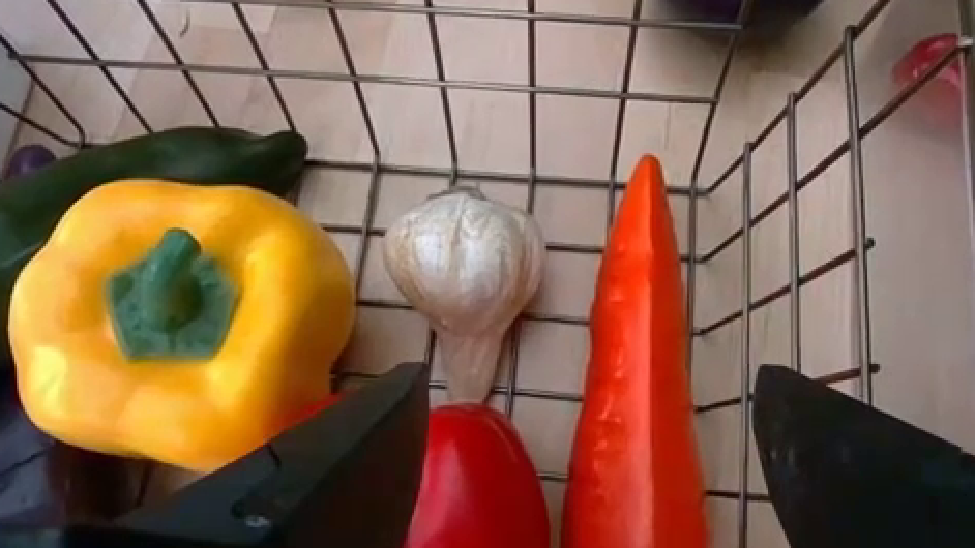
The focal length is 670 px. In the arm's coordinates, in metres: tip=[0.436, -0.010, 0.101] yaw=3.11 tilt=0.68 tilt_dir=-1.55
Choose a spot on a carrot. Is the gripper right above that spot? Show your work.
Carrot: at (636, 416)
Spot straight below the gripper: (585, 443)
Error right in the image: about 0.013 m
Error up in the image: about 0.006 m
Image right, in the arm's axes = (cos(yaw), sin(yaw)) = (cos(3.11), sin(3.11)) = (-1.000, 0.032)
Image up, in the arm's axes = (-sin(yaw), cos(yaw)) = (-0.032, -1.000)
Move = error right * image right + error up * image up = 0.013 * (-1.000, 0.032) + 0.006 * (-0.032, -1.000) = (-0.013, -0.006) m
New position = tip + move = (0.436, -0.010) + (-0.013, -0.006) = (0.423, -0.016) m
Distance to move = sqrt((-0.013)^2 + (-0.006)^2) = 0.014 m
Lined up (within 0.02 m)? 0.014 < 0.02, so yes
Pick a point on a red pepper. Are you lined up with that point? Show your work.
Red pepper: at (468, 534)
Spot straight below the gripper: (585, 443)
Error right in the image: about -0.027 m
Error up in the image: about -0.023 m
Image right, in the arm's axes = (cos(yaw), sin(yaw)) = (cos(3.11), sin(3.11)) = (-1.000, 0.032)
Image up, in the arm's axes = (-sin(yaw), cos(yaw)) = (-0.032, -1.000)
Move = error right * image right + error up * image up = -0.027 * (-1.000, 0.032) + (-0.023) * (-0.032, -1.000) = (0.028, 0.022) m
New position = tip + move = (0.436, -0.010) + (0.028, 0.022) = (0.464, 0.012) m
Distance to move = sqrt(0.028^2 + 0.022^2) = 0.036 m
Lined up (within 0.02 m)? 0.036 >= 0.02, so no
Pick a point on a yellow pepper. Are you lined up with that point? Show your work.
Yellow pepper: at (176, 315)
Spot straight below the gripper: (585, 443)
Error right in the image: about -0.095 m
Error up in the image: about 0.025 m
Image right, in the arm's axes = (cos(yaw), sin(yaw)) = (cos(3.11), sin(3.11)) = (-1.000, 0.032)
Image up, in the arm's axes = (-sin(yaw), cos(yaw)) = (-0.032, -1.000)
Move = error right * image right + error up * image up = -0.095 * (-1.000, 0.032) + 0.025 * (-0.032, -1.000) = (0.094, -0.028) m
New position = tip + move = (0.436, -0.010) + (0.094, -0.028) = (0.530, -0.038) m
Distance to move = sqrt(0.094^2 + (-0.028)^2) = 0.098 m
Lined up (within 0.02 m)? 0.098 >= 0.02, so no
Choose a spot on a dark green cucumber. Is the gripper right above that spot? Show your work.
Dark green cucumber: at (9, 240)
Spot straight below the gripper: (585, 443)
Error right in the image: about -0.151 m
Error up in the image: about 0.049 m
Image right, in the arm's axes = (cos(yaw), sin(yaw)) = (cos(3.11), sin(3.11)) = (-1.000, 0.032)
Image up, in the arm's axes = (-sin(yaw), cos(yaw)) = (-0.032, -1.000)
Move = error right * image right + error up * image up = -0.151 * (-1.000, 0.032) + 0.049 * (-0.032, -1.000) = (0.149, -0.054) m
New position = tip + move = (0.436, -0.010) + (0.149, -0.054) = (0.585, -0.064) m
Distance to move = sqrt(0.149^2 + (-0.054)^2) = 0.158 m
Lined up (within 0.02 m)? 0.158 >= 0.02, so no
